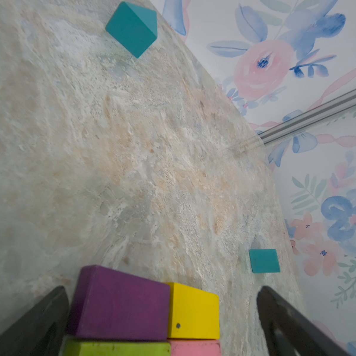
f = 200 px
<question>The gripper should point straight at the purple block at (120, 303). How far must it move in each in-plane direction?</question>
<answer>left: 23 mm, down: 15 mm</answer>
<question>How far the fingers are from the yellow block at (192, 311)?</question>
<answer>approximately 67 mm</answer>
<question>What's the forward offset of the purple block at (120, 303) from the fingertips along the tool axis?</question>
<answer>approximately 5 mm</answer>
